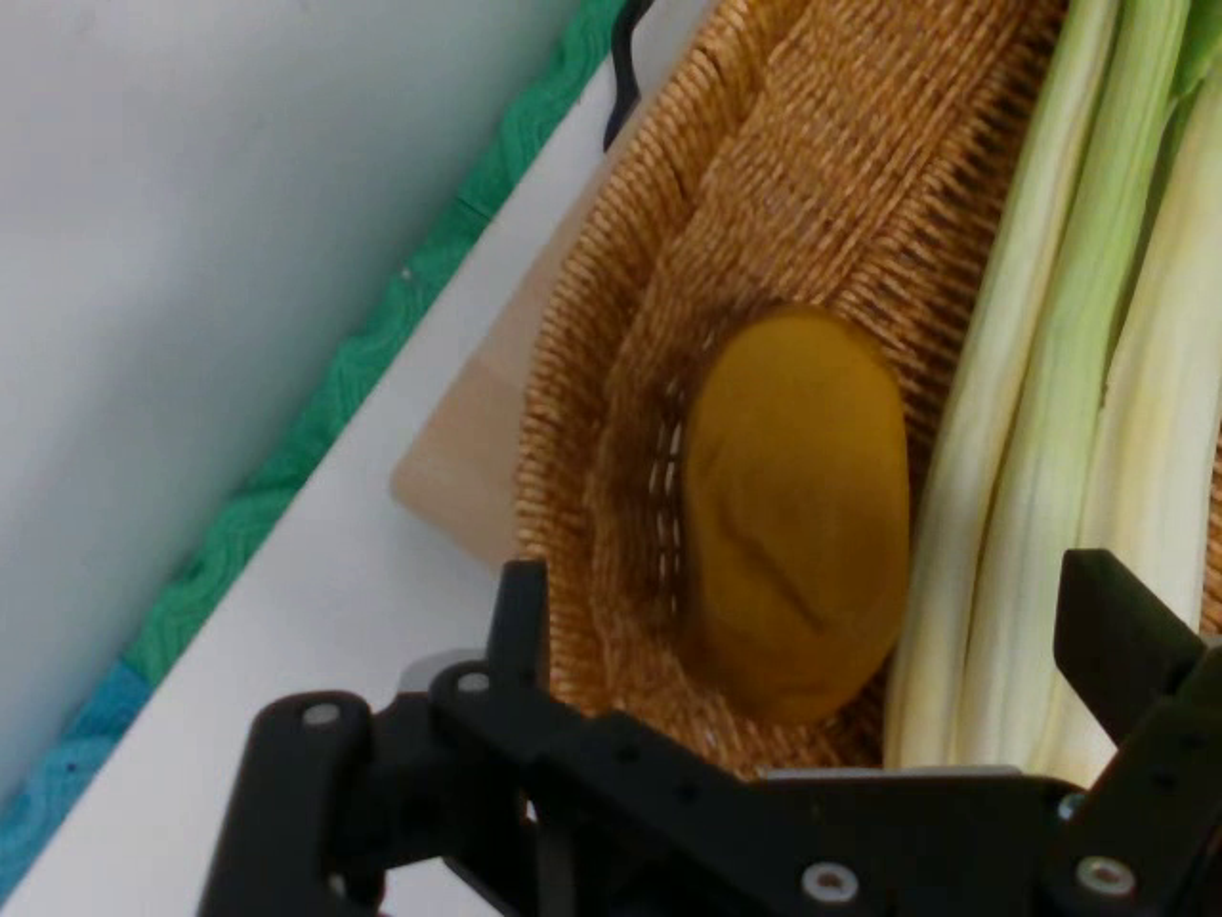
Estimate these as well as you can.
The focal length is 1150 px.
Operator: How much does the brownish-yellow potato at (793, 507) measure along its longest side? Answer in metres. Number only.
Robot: 0.091
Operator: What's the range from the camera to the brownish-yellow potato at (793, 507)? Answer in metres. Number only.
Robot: 0.237
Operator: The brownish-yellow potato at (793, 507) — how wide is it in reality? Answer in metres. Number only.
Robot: 0.046
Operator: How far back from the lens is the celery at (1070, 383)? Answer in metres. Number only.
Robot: 0.246
